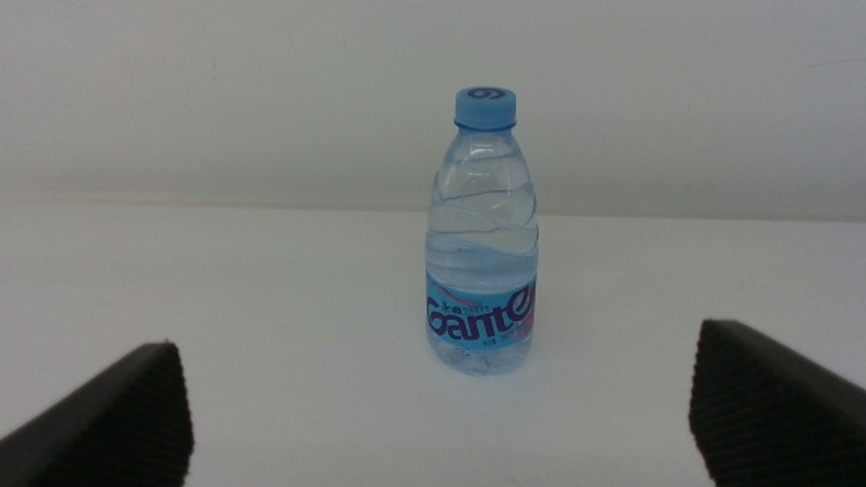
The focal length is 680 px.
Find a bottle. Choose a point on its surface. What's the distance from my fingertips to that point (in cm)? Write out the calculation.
Where the fingertips would meet: pixel (447, 402), depth ≈ 11.9 cm
Bottle: pixel (486, 231), depth ≈ 34.8 cm
Ahead = object depth - fingertip depth = 34.8 - 11.9 = 22.9 cm
Right of the fingertips ≈ 3.4 cm
Down from the fingertips ≈ -2.6 cm
Total distance = sqrt(ahead^2 + right^2 + down^2) = sqrt(22.9^2 + 3.4^2 + (-2.6)^2) = 23.3 cm
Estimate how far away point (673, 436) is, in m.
0.358
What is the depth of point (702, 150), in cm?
61.4
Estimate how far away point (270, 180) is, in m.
0.662
